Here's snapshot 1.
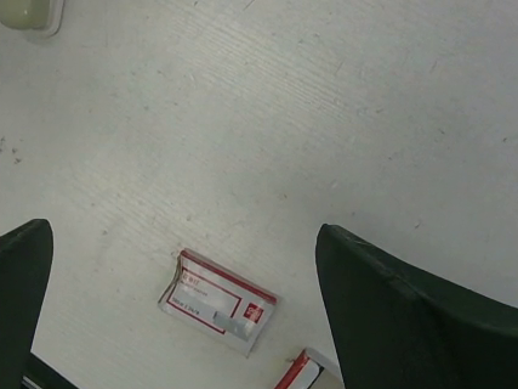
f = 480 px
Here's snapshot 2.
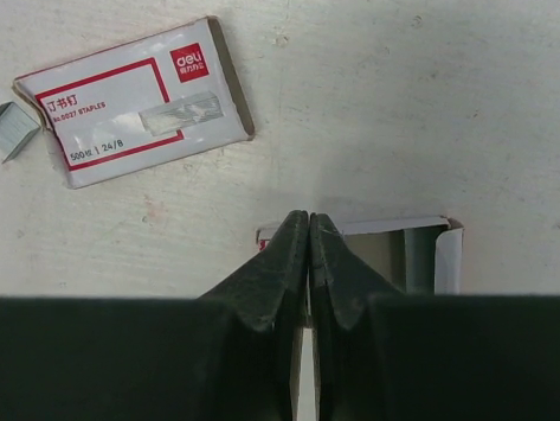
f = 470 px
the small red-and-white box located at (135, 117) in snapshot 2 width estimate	3.8 centimetres.
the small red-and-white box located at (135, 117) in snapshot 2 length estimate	6.2 centimetres.
